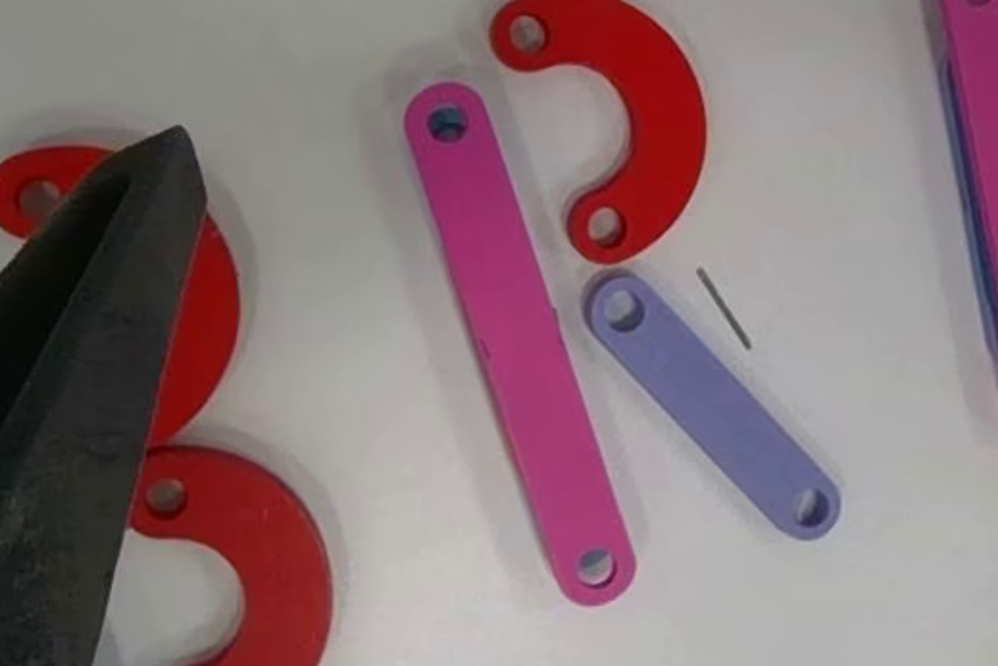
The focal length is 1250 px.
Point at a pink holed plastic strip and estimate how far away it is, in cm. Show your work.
Position in the image: (491, 256)
Endpoints: (434, 87), (603, 601)
Size in pixels = √((603 - 434)² + (601 - 87)²) = 541 px
Actual size ≈ 13.1 cm
Distance = focal length × actual size / size in pixels = 1250 × 13.1 / 541 = 30.3 cm
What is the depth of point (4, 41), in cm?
27.7
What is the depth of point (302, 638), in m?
0.286
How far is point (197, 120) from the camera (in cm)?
28.7
